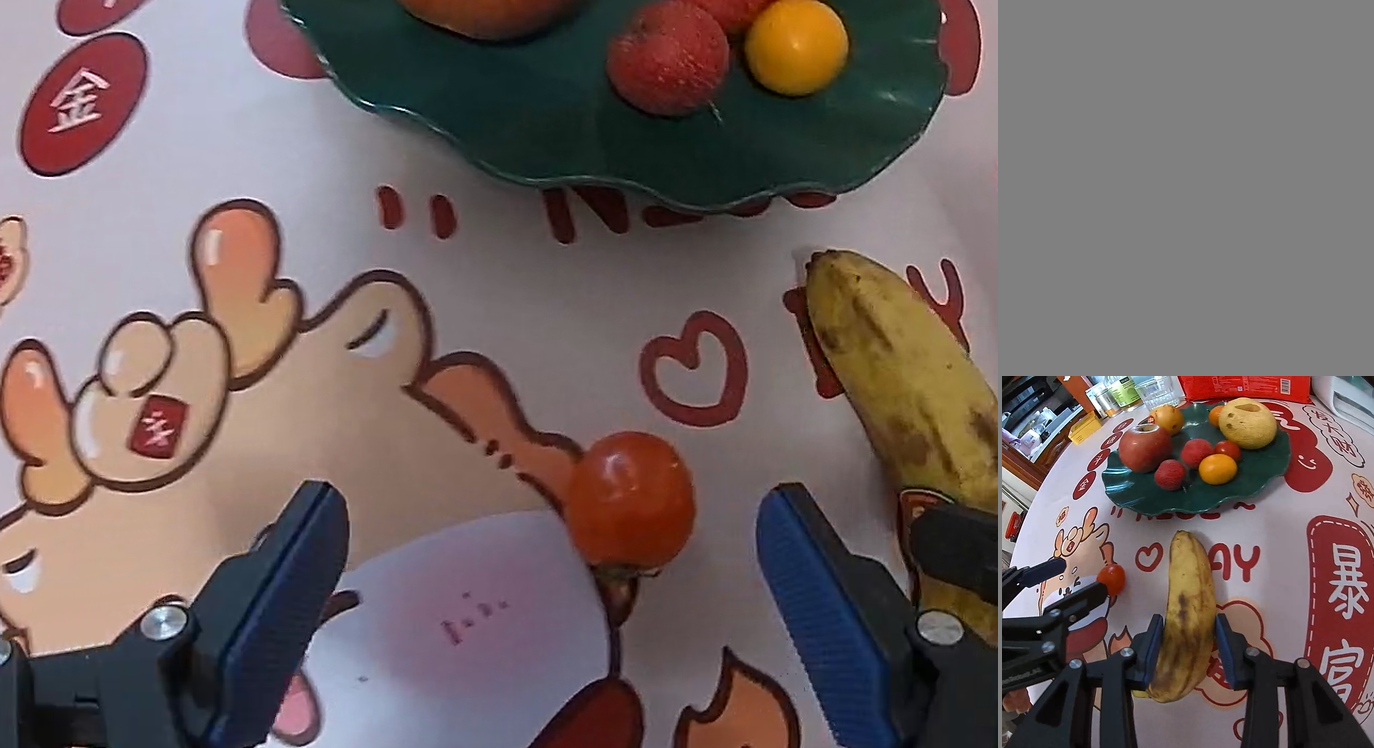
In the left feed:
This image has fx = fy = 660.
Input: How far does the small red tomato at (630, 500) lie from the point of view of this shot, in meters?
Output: roughly 0.129 m
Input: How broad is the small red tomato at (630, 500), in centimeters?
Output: roughly 2.8 cm
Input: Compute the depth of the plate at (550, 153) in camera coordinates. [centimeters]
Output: roughly 15.8 cm
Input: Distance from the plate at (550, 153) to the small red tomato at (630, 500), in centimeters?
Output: roughly 8.4 cm
